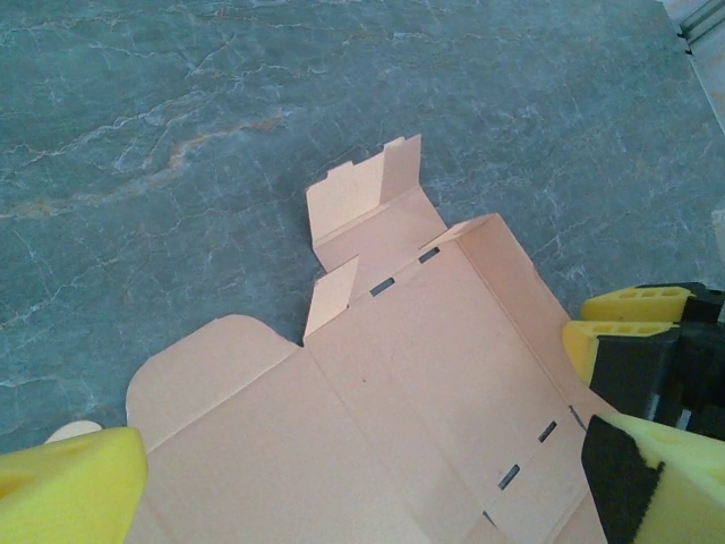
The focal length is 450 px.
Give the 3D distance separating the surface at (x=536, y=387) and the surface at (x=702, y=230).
around 31.3 cm

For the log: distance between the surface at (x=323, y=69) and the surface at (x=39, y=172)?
around 19.6 cm

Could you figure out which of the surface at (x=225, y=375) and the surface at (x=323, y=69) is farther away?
the surface at (x=323, y=69)

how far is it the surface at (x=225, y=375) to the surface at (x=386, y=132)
around 20.7 cm

